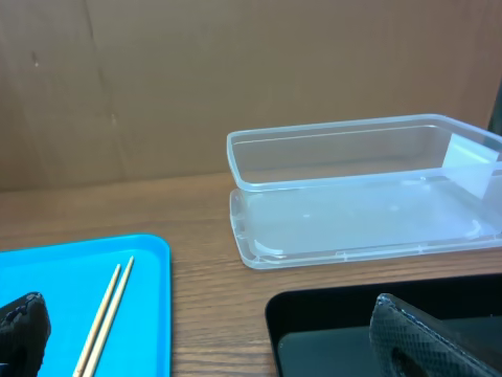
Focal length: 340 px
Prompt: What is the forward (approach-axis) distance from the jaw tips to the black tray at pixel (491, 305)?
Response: 0.156 metres

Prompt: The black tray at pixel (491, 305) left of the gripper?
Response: nope

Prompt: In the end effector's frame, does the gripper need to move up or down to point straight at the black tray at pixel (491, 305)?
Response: down

